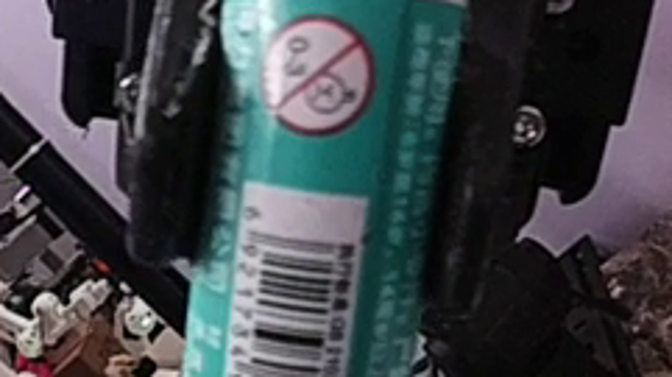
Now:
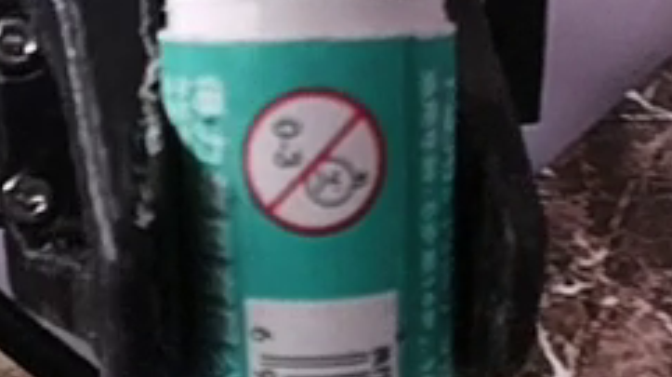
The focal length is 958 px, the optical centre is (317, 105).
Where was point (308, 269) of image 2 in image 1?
moved
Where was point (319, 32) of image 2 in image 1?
moved
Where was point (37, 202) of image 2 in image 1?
moved
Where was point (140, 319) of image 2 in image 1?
on the gripper
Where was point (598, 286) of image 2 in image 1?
out of view
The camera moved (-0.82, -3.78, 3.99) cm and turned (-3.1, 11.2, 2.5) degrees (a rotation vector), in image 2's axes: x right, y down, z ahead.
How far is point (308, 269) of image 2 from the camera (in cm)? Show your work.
In image 1: it moved, so can't triangulate
Depth by eye ≈ 6.8 cm
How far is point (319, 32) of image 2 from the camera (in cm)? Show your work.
In image 1: it moved, so can't triangulate
Depth by eye ≈ 6.6 cm
